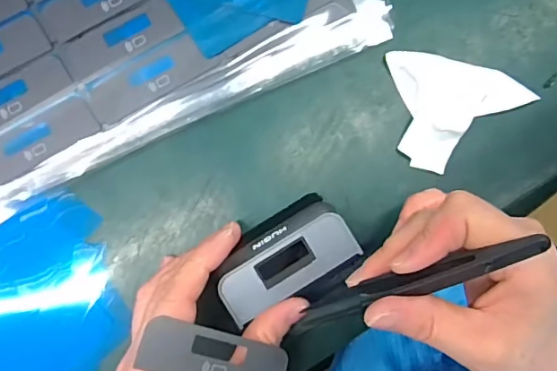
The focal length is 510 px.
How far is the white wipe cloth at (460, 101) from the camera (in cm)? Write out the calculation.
Edge pixels: (400, 96), (538, 96)
Physical size ≈ 8.3 cm
Size in the image = 538 - 400 = 138 px
Distance = focal length * physical size / size in the image = 510 * 8.3 / 138 = 30.7 cm
